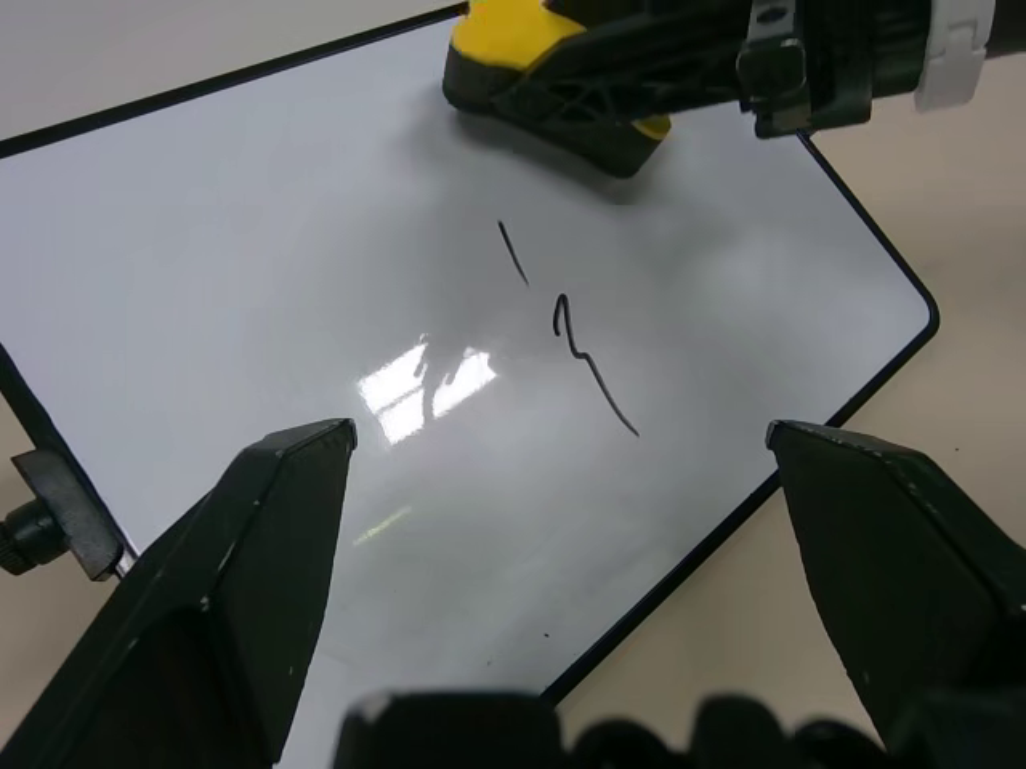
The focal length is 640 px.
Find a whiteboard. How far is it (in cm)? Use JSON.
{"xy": [258, 257], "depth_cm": 18.1}
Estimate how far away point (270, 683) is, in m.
0.070
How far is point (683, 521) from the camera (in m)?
0.197
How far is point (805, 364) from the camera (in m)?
0.234
